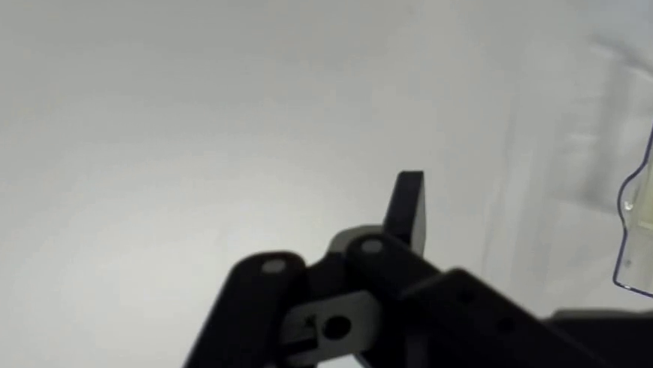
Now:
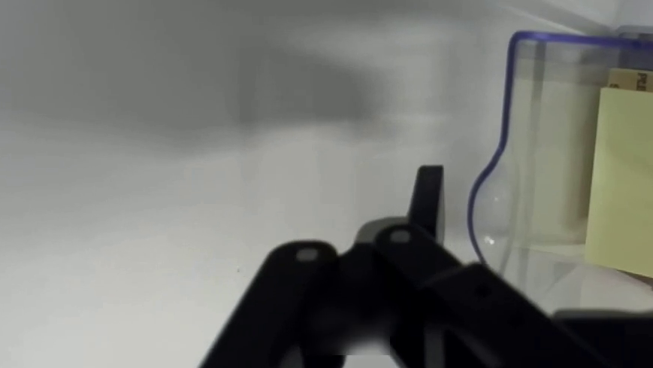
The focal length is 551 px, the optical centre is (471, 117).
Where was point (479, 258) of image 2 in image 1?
[601, 222]
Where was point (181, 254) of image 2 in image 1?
[470, 194]
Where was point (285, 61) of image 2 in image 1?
[530, 103]
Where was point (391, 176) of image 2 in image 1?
[566, 168]
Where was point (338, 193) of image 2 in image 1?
[540, 173]
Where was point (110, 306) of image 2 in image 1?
[440, 213]
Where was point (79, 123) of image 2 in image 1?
[447, 127]
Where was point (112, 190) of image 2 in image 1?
[452, 159]
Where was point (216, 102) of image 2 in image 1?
[498, 121]
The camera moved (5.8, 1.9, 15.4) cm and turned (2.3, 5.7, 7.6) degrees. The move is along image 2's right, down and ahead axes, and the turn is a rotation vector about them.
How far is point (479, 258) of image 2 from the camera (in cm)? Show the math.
Same point in image 1: (601, 222)
Lens distortion: small
Corrected for the turn = (601, 222) rotated by (-2.3, -5.7, -7.6) degrees = (559, 228)
Disparity in x = 559 - 479 = 80 px
Pixels from centre = 559 - 471 = 88 px
Depth = (focal length * move right - pixels from centre * move ahead) / disparity = (551 * 5.8 - 88 * 15.4) / 80 = (3195.8 - 1355.2) / 80 = 1840.6 / 80 = 23.0 cm
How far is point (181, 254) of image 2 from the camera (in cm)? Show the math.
Same point in image 1: (470, 194)
Lens distortion: small
Corrected for the turn = (470, 194) rotated by (-2.3, -5.7, -7.6) degrees = (427, 220)
Disparity in x = 427 - 181 = 246 px
Pixels from centre = 427 - 471 = -44 px
Depth = (focal length * move right - pixels from centre * move ahead) / disparity = (551 * 5.8 - (-44) * 15.4) / 246 = (3195.8 - (-677.6)) / 246 = 3873.4 / 246 = 15.7 cm
